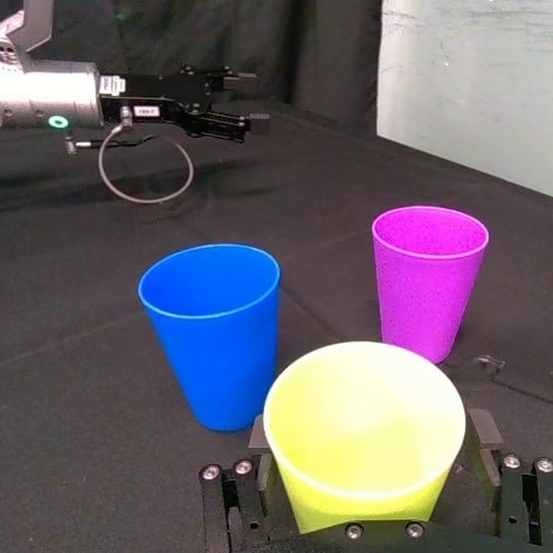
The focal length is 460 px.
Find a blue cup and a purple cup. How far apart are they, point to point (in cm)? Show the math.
Blue cup: pixel (211, 297), depth: about 24.8 cm
Purple cup: pixel (428, 306), depth: about 24.7 cm
Offset across the image: about 11.7 cm
Depth offset = 24.8 - 24.7 = 0.1 cm
Straight-line distance = sqrt(offset across the image^2 + depth offset^2) = sqrt(11.7^2 + 0.1^2) = 11.7 cm
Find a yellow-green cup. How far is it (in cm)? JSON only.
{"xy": [366, 420], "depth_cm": 18.3}
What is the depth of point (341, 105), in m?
0.942
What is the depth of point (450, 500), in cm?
20.6
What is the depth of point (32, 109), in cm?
38.4
